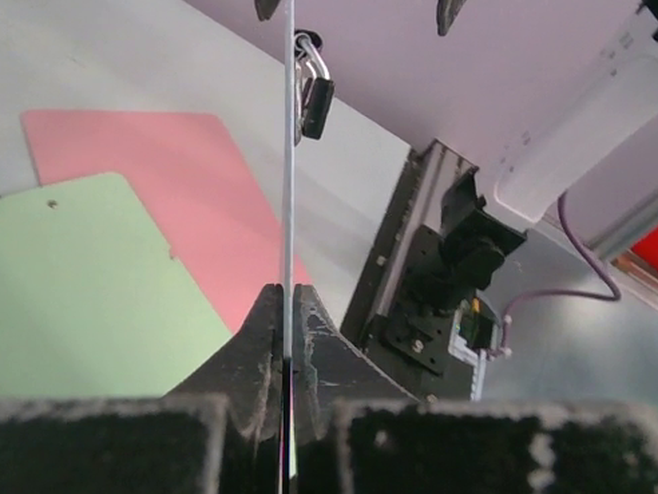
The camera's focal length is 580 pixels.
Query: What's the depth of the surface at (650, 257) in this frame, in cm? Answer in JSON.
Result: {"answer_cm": 92.4}
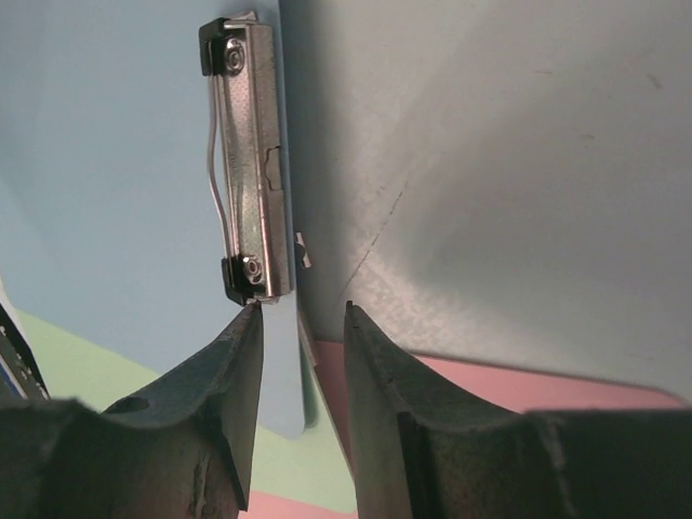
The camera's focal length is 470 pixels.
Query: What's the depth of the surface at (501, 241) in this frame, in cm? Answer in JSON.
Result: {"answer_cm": 13.8}
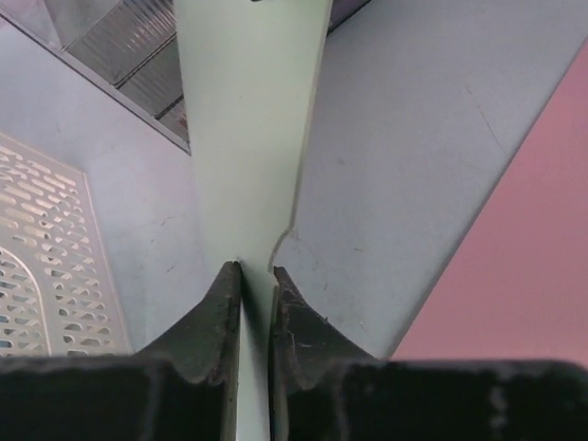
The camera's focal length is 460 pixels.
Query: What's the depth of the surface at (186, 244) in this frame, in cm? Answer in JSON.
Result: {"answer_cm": 41.2}
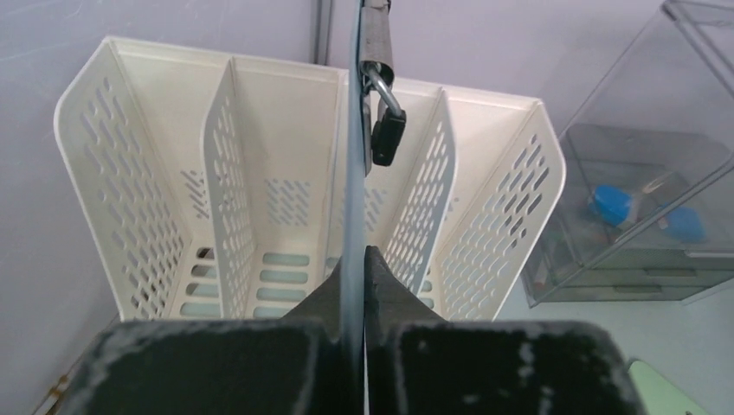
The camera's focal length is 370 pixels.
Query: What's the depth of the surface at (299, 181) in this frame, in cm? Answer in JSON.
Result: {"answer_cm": 36.4}
